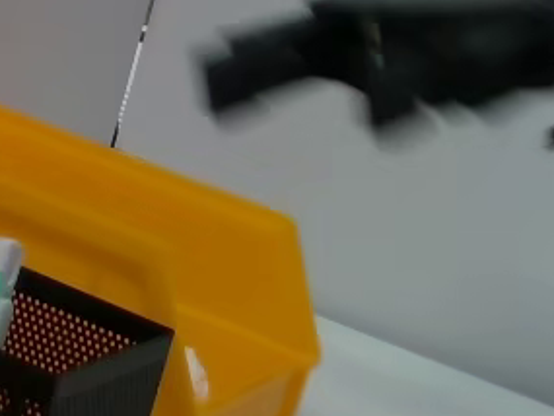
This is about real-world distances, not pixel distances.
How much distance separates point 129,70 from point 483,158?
0.958 ft

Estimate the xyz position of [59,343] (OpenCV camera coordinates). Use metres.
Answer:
(-0.073, 0.046, 0.400)

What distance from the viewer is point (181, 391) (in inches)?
17.55

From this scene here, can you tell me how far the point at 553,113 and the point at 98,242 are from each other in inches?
18.93

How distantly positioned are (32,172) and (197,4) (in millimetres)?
353

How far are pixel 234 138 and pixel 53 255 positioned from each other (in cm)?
47.6

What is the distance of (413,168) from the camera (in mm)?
891

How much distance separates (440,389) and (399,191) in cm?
17.2

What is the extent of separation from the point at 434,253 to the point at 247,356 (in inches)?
13.58

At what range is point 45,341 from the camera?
402mm

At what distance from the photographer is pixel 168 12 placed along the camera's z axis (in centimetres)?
94.4

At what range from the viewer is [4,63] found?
77.1 cm

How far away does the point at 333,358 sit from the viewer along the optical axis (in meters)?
0.794

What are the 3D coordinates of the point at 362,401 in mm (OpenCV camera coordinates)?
(53, 120, 725)

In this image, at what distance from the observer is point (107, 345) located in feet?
1.293

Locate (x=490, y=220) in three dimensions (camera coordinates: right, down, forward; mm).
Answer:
(159, 9, 874)

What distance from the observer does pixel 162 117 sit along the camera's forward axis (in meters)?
0.955

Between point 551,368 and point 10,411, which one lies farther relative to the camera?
point 551,368

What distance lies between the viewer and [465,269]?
0.883 metres
